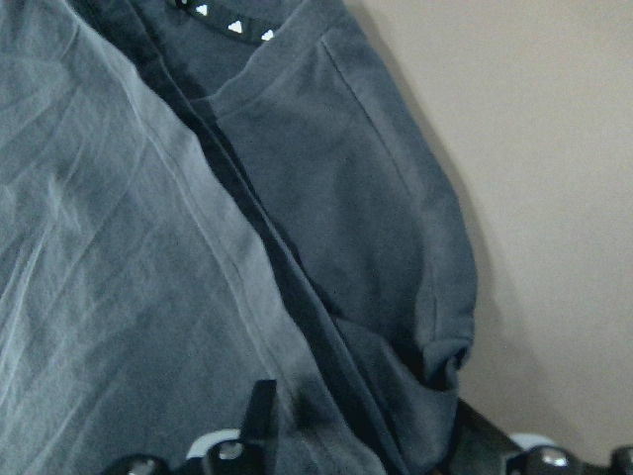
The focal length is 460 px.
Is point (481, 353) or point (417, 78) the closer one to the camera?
point (481, 353)

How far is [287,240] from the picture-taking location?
0.181 meters

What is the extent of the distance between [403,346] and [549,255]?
5.5 centimetres

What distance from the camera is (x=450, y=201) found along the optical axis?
155mm

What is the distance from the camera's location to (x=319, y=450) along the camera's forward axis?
153 millimetres

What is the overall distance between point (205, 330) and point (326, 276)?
0.057 m

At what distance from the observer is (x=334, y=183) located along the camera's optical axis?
0.586 feet

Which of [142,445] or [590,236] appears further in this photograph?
[142,445]

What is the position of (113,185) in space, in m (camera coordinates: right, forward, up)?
(-0.100, 0.225, 0.025)

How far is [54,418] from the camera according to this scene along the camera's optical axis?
19.9cm

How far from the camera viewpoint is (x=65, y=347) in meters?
0.208

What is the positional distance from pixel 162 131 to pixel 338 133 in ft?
0.287

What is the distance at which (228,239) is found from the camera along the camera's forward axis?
0.624 ft

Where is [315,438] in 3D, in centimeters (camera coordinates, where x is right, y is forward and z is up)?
(-0.1, 15.6, -6.9)

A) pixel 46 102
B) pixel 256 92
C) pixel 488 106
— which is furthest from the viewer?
pixel 46 102

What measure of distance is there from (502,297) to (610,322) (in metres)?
0.029

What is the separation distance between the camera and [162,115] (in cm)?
21.3

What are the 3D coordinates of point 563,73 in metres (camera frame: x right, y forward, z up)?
(0.080, 0.149, 0.053)

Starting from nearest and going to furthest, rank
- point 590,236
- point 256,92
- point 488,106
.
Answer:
point 590,236, point 488,106, point 256,92

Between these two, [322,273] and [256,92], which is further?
[256,92]

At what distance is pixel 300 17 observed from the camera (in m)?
0.191

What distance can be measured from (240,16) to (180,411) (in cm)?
17.9

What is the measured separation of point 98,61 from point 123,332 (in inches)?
5.84
